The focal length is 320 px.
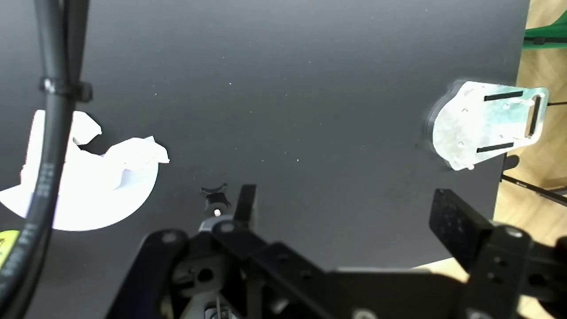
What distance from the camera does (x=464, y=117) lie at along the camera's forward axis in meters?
0.677

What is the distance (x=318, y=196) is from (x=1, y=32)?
57.2 cm

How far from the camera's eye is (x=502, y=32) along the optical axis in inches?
25.71

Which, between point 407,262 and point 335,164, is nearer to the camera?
point 335,164

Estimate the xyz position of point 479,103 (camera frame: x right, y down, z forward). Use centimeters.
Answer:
(40.3, -12.0, 67.5)

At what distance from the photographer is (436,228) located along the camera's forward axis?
0.515 feet

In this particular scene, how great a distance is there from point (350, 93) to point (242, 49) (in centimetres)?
21.4

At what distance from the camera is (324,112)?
24.18 inches

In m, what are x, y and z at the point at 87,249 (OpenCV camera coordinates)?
(-0.356, 0.159, 0.586)

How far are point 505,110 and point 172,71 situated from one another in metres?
0.681

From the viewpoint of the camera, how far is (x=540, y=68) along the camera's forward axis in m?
1.674

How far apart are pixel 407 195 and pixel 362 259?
0.181 metres

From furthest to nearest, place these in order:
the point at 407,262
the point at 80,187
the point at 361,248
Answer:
the point at 407,262 → the point at 361,248 → the point at 80,187

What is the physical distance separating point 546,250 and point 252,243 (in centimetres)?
10.2

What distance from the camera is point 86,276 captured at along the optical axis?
60.1 centimetres

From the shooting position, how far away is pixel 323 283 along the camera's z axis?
8.2 centimetres

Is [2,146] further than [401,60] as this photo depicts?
No

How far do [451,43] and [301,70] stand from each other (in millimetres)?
307

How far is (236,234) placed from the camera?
4.43 inches

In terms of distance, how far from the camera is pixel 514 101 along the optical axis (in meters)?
0.697

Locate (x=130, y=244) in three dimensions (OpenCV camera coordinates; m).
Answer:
(-0.286, 0.155, 0.603)

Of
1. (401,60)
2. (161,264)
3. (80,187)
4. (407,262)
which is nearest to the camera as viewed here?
(161,264)

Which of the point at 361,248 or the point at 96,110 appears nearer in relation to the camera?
the point at 96,110
